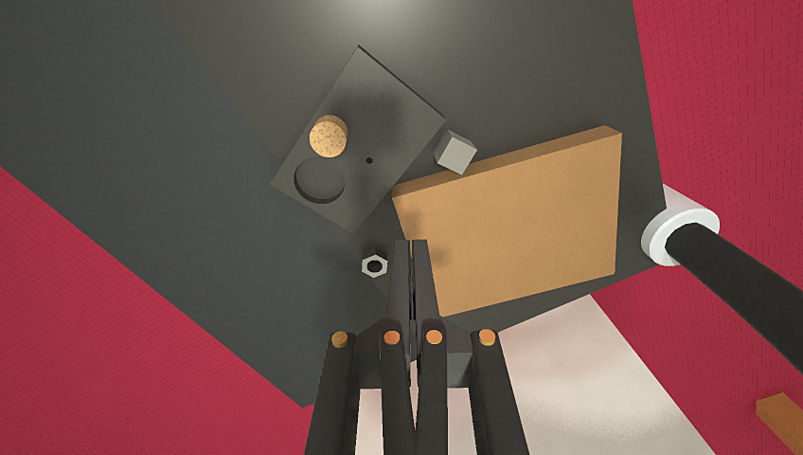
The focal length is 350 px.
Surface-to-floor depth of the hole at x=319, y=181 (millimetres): 13 millimetres
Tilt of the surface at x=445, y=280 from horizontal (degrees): 0°
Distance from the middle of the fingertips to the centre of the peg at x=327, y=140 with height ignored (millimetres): 61 millimetres
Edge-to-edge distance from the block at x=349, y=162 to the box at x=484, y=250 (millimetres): 5 millimetres
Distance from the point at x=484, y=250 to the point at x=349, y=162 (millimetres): 194 millimetres
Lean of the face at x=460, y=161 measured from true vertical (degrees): 90°
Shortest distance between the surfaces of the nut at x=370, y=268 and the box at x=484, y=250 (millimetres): 32 millimetres
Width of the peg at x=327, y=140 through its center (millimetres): 34 millimetres
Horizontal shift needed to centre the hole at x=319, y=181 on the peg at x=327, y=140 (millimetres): 56 millimetres
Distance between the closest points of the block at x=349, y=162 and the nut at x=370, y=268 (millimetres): 42 millimetres
